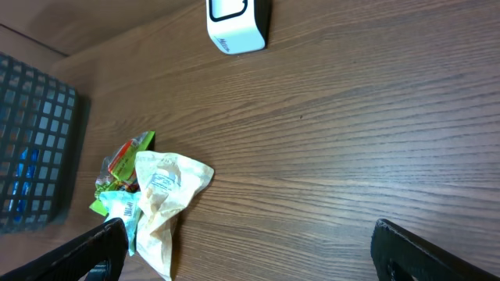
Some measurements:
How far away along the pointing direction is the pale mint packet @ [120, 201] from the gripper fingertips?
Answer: 27.1 cm
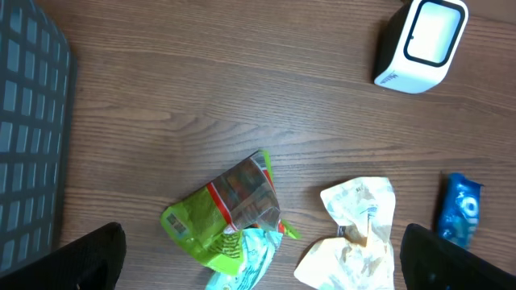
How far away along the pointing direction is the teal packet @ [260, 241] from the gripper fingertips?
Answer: 18.1 cm
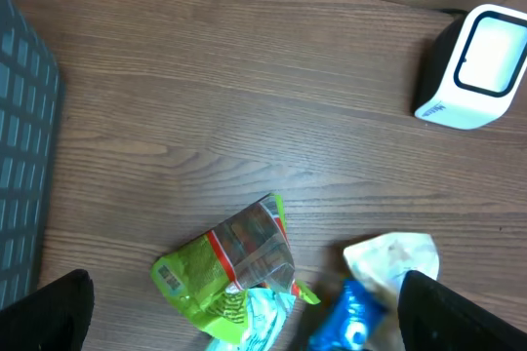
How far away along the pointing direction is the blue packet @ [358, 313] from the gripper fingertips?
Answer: 16.5 cm
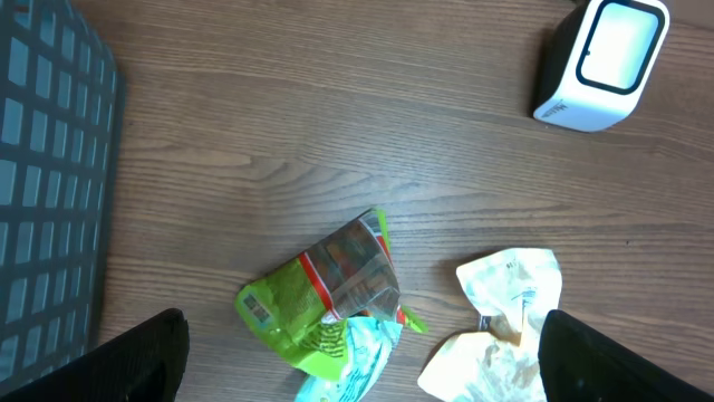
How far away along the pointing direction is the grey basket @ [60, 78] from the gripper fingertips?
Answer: 20.2 cm
